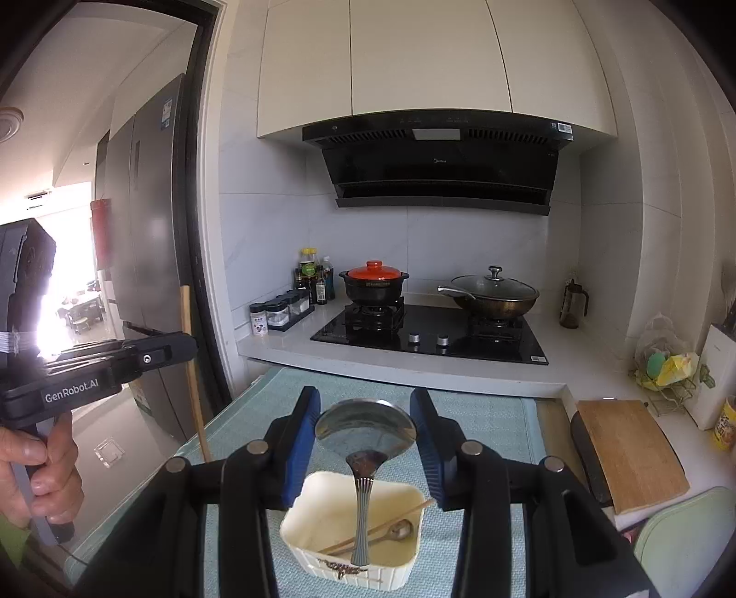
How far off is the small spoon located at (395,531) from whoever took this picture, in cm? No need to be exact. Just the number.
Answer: 34
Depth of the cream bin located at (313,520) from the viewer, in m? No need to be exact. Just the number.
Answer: 0.33
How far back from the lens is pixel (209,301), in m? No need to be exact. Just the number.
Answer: 0.80
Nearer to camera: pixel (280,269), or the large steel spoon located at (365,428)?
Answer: large steel spoon located at (365,428)
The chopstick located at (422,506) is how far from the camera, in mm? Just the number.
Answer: 286
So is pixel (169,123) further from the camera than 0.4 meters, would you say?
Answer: Yes
